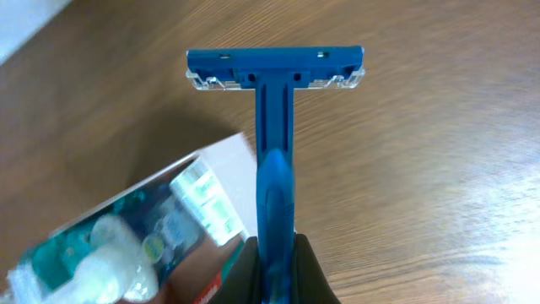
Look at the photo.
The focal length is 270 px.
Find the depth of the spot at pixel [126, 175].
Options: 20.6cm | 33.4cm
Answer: 33.4cm
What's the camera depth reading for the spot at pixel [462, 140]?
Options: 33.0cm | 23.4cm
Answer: 23.4cm
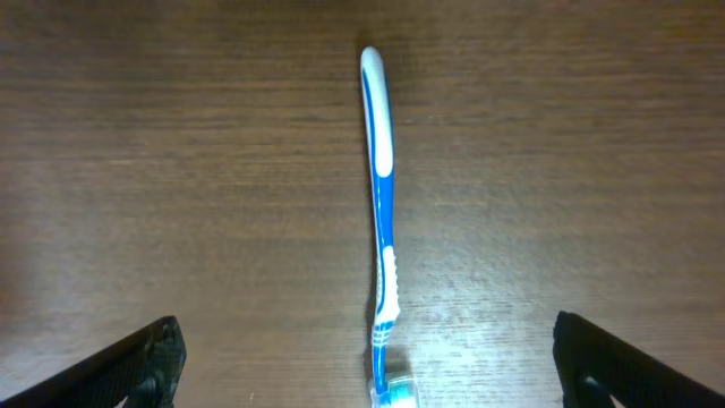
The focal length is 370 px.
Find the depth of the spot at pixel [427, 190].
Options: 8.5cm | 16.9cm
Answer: 16.9cm
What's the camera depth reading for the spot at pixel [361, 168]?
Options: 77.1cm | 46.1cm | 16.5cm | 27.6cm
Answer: 16.5cm
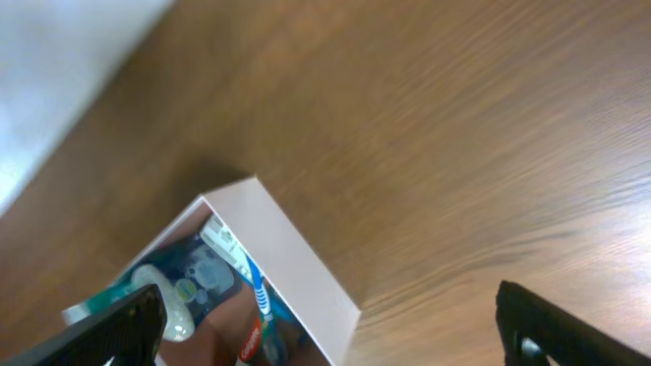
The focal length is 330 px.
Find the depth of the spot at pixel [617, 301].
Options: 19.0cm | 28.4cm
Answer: 28.4cm
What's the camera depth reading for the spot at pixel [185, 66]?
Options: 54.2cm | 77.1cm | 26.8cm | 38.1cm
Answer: 38.1cm
